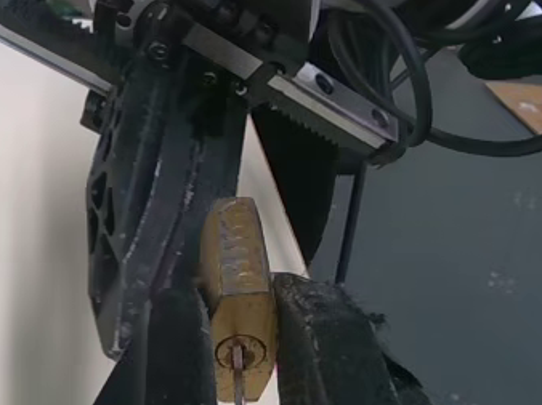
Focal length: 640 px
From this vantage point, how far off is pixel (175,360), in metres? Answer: The depth is 0.073 metres.
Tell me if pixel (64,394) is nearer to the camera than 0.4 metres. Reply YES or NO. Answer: YES.
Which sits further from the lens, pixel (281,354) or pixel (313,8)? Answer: Pixel (313,8), it's more distant.
